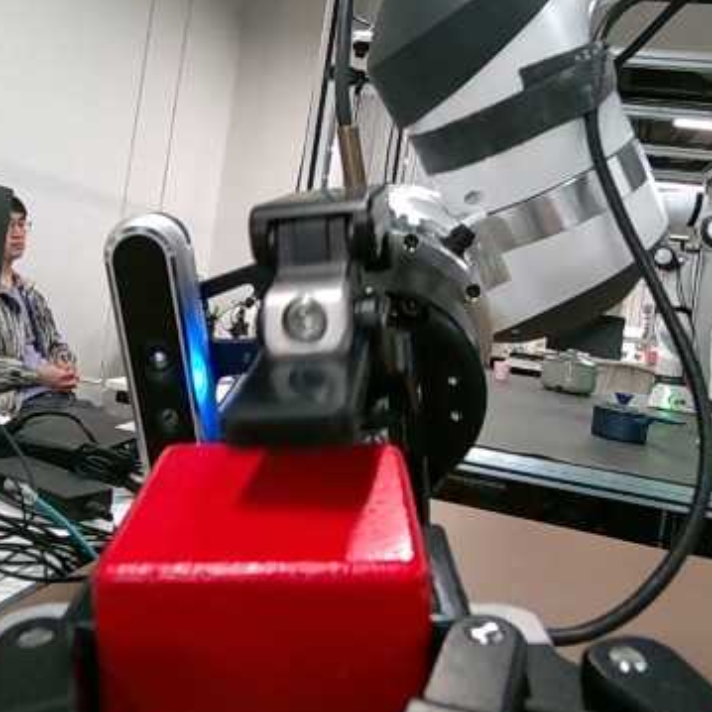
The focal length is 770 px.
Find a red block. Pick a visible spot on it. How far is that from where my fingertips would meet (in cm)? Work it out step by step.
Where the fingertips would meet: at (279, 564), depth ≈ 16.4 cm
Red block: at (262, 593), depth ≈ 10.5 cm
Forward = object depth − fingertip depth = 10.5 − 16.4 = -5.9 cm
Right of the fingertips ≈ 0.1 cm
Down from the fingertips ≈ -1.9 cm
Total distance = √(forward² + right² + down²) = √((-5.9)² + 0.1² + (-1.9)²) = 6.2 cm
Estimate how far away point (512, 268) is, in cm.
36.0
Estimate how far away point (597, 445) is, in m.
2.138
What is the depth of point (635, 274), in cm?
36.0
